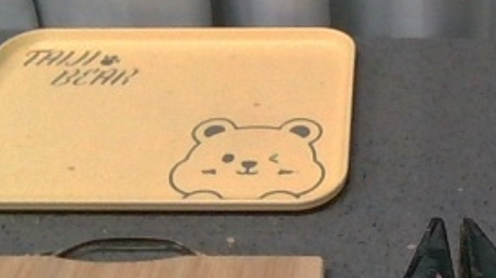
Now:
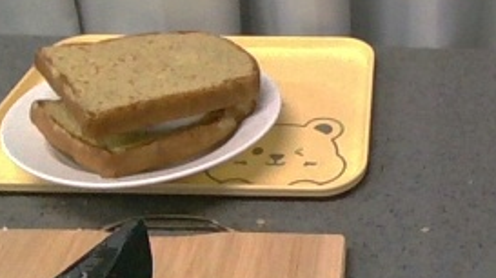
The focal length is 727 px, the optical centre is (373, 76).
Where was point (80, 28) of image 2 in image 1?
[38, 20]
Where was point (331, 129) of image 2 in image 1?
[309, 132]
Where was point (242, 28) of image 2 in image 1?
[212, 17]
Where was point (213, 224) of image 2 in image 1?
[177, 245]
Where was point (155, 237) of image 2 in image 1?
[112, 262]
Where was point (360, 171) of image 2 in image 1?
[340, 180]
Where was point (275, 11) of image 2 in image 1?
[248, 1]
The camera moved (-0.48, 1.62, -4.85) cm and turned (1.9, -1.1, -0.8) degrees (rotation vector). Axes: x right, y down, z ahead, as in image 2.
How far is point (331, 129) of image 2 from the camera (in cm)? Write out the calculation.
Same point in image 1: (309, 132)
Lens distortion: small
Without the rotation = (309, 132) rotated by (-1.9, 1.1, 0.8) degrees = (322, 155)
Parallax in y = 155 - 129 = 26 px
Pixels from centre = 155 - 76 = 79 px
Depth = (focal length * move down - pixels from centre * move ahead) / parallax = (727 * 1.62 - 79 * (-4.85)) / 26 = (1177.74 - (-383.15)) / 26 = 1560.89 / 26 = 60.0 cm
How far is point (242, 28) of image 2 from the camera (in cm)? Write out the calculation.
Same point in image 1: (212, 17)
Lens distortion: small
Without the rotation = (212, 17) rotated by (-1.9, 1.1, 0.8) degrees = (228, 39)
Parallax in x = 228 - 242 = -14 px
Pixels from centre = 228 - 373 = -145 px
Depth = (focal length * move right - pixels from centre * move ahead) / parallax = (727 * (-0.48) - (-145) * (-4.85)) / (-14) = (-348.96 - 703.25) / (-14) = -1052.21 / (-14) = 75.2 cm
